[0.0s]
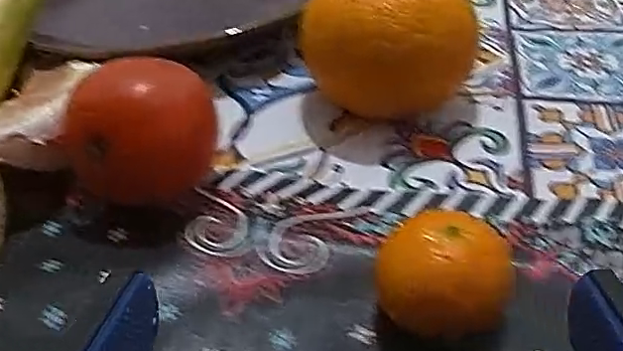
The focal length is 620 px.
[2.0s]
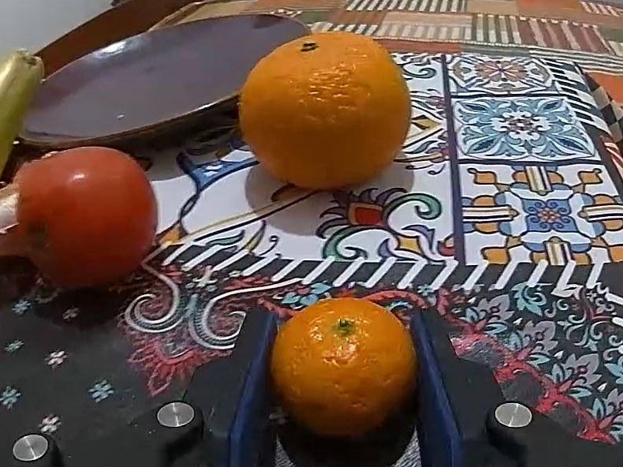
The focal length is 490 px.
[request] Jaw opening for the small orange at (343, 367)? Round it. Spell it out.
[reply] three centimetres
